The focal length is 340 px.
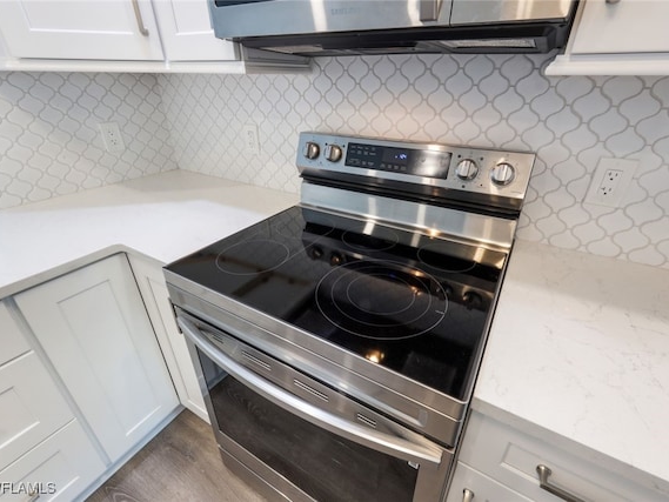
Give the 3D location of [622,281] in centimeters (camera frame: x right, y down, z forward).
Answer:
(70, 7, 78)

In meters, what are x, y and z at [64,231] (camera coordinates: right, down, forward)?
(-0.85, -0.06, 1.10)

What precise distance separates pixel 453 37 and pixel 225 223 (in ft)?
2.74

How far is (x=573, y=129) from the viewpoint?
0.79 meters

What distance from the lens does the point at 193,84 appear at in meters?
1.44

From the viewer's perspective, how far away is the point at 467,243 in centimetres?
91

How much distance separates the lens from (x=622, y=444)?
1.46 ft

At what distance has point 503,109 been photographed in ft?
2.81

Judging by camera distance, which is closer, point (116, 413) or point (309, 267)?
point (309, 267)

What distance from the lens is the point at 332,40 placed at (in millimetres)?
717

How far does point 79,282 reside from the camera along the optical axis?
98 cm

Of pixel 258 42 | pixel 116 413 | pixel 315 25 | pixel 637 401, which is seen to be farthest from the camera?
pixel 116 413

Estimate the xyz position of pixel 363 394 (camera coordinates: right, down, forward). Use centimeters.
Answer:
(5, 25, 59)

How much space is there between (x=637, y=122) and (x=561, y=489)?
2.53ft

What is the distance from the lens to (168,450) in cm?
136

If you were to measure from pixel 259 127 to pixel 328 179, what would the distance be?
0.42 metres

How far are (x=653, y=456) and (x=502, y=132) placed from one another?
2.43 ft

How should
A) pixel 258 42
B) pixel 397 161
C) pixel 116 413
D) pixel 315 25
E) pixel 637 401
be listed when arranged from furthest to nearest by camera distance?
1. pixel 116 413
2. pixel 397 161
3. pixel 258 42
4. pixel 315 25
5. pixel 637 401

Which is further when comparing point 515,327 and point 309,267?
point 309,267

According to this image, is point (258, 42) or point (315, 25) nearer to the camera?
point (315, 25)

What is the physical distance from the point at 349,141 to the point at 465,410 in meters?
0.79

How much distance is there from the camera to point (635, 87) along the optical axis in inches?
27.8

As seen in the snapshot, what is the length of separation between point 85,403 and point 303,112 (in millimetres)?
1179
